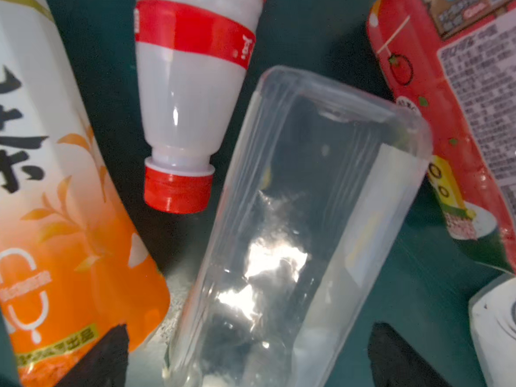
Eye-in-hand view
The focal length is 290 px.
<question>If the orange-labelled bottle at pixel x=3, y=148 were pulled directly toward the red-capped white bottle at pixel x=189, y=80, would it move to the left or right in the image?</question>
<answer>Right</answer>
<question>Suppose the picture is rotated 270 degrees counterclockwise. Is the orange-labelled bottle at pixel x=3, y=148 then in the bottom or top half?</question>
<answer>Top</answer>
